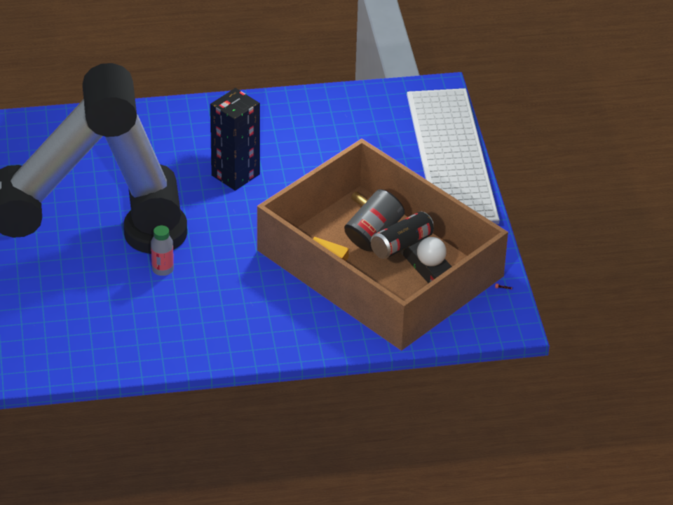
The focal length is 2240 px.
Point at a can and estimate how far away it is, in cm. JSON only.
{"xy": [402, 235], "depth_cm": 436.9}
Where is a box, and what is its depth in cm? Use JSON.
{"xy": [235, 139], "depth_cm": 455.9}
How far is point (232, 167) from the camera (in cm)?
461.5
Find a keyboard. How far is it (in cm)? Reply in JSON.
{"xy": [452, 148], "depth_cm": 474.3}
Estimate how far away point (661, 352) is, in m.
5.63
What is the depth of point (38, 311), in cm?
437.7
